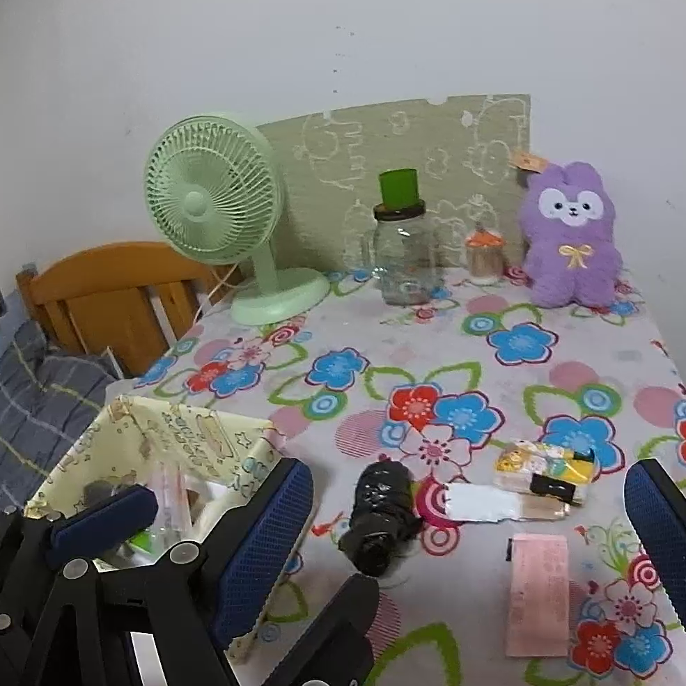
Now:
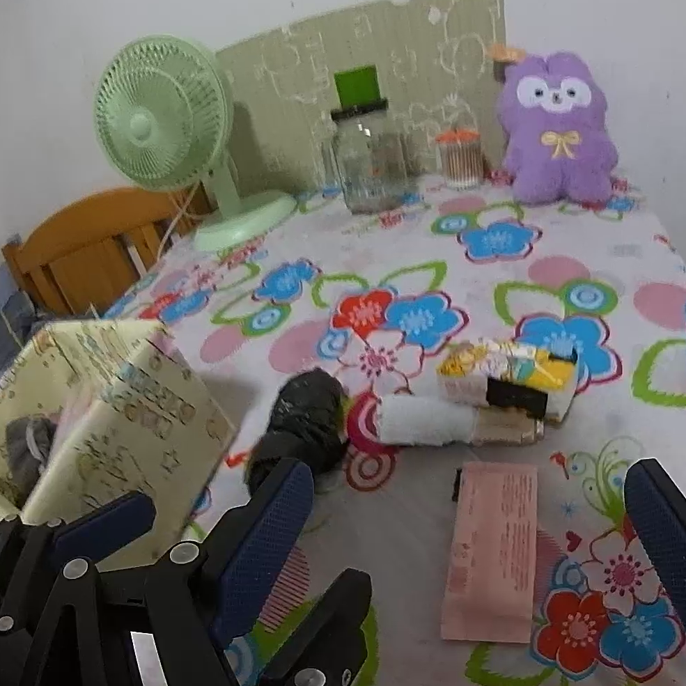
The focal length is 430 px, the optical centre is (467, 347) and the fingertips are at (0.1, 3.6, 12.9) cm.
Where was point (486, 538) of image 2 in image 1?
[535, 587]
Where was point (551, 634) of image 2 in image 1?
[581, 649]
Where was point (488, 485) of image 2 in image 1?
[533, 550]
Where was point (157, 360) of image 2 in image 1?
[271, 454]
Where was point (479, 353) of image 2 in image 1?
[524, 454]
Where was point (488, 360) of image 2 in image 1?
[532, 460]
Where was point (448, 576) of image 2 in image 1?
[509, 614]
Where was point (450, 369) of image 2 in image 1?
[504, 467]
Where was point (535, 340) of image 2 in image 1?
[558, 438]
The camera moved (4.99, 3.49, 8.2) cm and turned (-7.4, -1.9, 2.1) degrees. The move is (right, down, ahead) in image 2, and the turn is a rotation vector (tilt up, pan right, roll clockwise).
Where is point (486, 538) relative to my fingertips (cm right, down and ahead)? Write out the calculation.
Same point in image 1: (535, 587)
Lens distortion: too large to triangulate
Estimated depth ~ 18.6 cm
Right of the camera ~ 0.9 cm
Down from the camera ~ 8.9 cm
From the fingertips = (right, down, depth) - fingertips = (0.9, 8.9, 18.6) - (0.1, 3.6, 12.9) = (0.8, 5.3, 5.7) cm
Is that point where the fingertips would close? no
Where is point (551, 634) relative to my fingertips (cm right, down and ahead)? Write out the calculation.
Same point in image 1: (581, 649)
Lens distortion: too large to triangulate
Estimated depth ~ 15.4 cm
Right of the camera ~ 3.6 cm
Down from the camera ~ 12.5 cm
From the fingertips = (right, down, depth) - fingertips = (3.6, 12.5, 15.4) - (0.1, 3.6, 12.9) = (3.5, 8.9, 2.5) cm
Is that point where the fingertips would close? no
